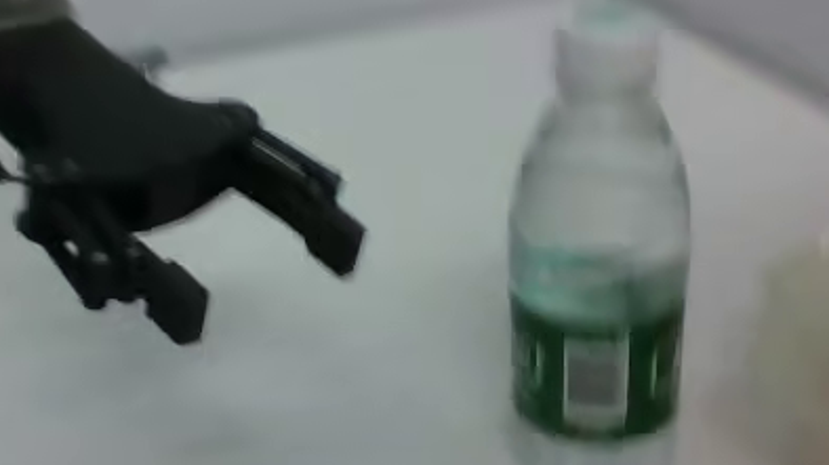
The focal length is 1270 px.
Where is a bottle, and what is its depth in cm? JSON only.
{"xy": [602, 196], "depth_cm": 41.4}
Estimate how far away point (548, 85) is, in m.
0.80
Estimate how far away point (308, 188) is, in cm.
43.7
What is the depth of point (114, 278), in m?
0.40
